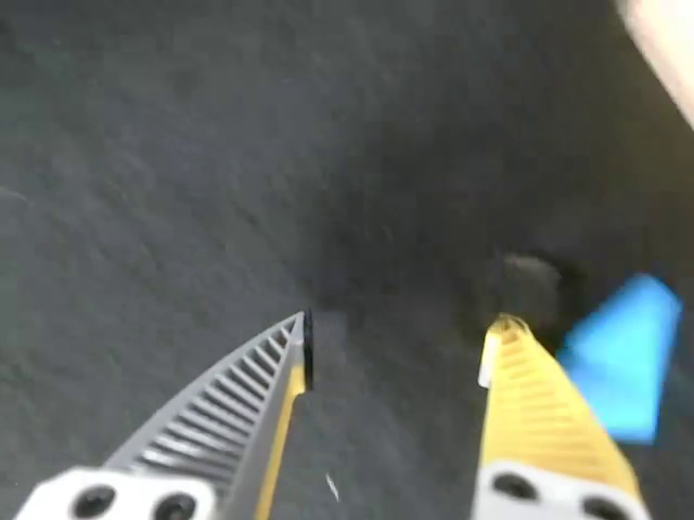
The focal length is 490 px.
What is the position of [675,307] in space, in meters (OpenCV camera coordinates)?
(0.074, 0.012, 0.108)

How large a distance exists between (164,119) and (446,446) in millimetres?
114

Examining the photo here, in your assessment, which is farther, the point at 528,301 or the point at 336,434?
the point at 336,434

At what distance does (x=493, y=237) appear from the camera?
115mm

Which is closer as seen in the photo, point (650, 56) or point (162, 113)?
point (650, 56)

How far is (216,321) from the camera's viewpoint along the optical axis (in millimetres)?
141

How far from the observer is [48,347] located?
0.528 feet

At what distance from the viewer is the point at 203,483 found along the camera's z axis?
72 millimetres

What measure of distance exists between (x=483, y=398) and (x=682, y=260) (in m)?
0.054

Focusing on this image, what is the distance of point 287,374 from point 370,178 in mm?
50

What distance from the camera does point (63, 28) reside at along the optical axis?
0.133 meters

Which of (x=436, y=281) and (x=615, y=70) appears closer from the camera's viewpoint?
(x=615, y=70)

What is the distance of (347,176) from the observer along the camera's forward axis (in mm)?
120

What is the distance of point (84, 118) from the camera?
0.138 m

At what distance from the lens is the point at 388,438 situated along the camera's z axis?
13.4cm

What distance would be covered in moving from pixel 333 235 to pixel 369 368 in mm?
37

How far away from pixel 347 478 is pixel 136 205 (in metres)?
0.098

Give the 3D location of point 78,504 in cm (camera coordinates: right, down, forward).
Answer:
(-3.6, 3.5, 7.0)

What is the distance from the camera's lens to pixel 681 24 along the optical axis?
93mm

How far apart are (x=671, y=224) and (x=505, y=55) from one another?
5.0 centimetres

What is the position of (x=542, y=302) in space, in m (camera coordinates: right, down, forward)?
(0.049, 0.011, 0.116)
